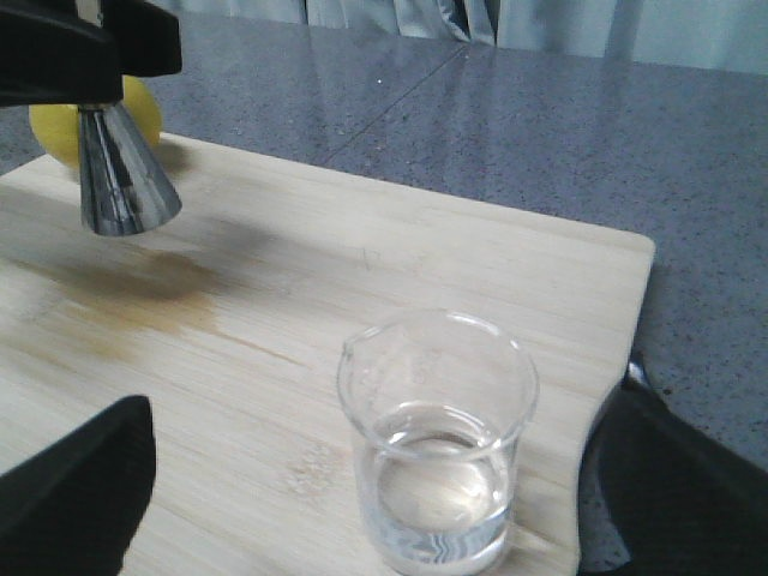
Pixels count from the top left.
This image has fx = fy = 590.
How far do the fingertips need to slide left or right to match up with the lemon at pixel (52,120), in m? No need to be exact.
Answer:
Roughly 0.18 m left.
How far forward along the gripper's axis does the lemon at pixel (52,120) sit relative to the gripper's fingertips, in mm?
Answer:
229 mm ahead.
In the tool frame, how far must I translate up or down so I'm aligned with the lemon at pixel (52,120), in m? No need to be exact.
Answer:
It's 0.04 m up in the gripper's frame.
